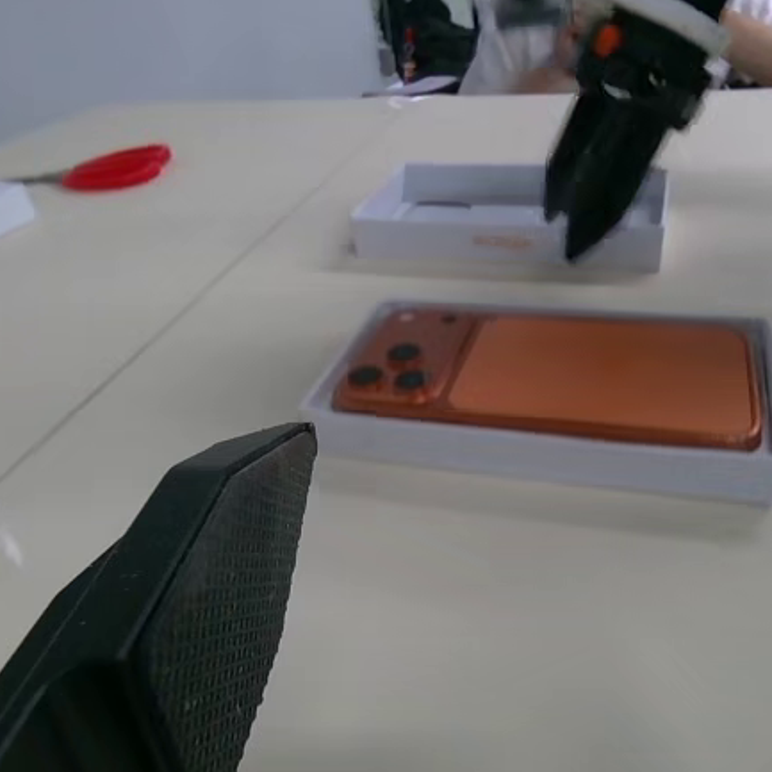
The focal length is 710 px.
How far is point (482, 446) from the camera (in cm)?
25.0
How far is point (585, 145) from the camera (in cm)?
34.3
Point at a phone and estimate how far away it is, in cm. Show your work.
Pixel: (665, 382)
Edges: (350, 360), (759, 388)
Size in the image = sqrt((759 - 350)^2 + (388 - 360)^2) = 410 px
Real size ≈ 15.5 cm
Depth = focal length * real size / size in the image = 710 * 15.5 / 410 = 26.8 cm
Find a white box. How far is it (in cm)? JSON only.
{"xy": [717, 475], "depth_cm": 23.2}
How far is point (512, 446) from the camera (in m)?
0.246
